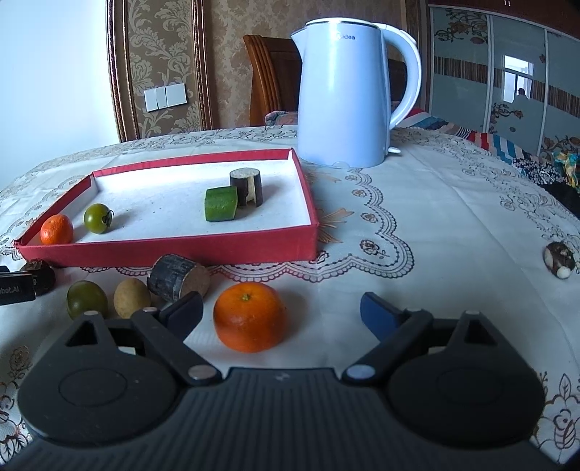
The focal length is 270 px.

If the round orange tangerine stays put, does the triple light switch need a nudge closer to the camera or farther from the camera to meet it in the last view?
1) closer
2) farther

1

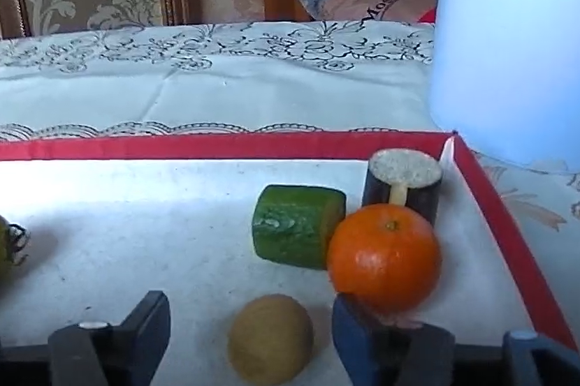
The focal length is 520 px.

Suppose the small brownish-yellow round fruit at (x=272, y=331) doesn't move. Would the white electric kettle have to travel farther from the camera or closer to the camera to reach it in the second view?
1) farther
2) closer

2

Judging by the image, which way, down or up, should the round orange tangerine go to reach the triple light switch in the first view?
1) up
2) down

1

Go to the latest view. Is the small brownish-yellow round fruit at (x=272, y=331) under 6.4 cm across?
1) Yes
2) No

1

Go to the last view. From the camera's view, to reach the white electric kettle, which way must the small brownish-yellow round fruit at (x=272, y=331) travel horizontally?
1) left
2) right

2

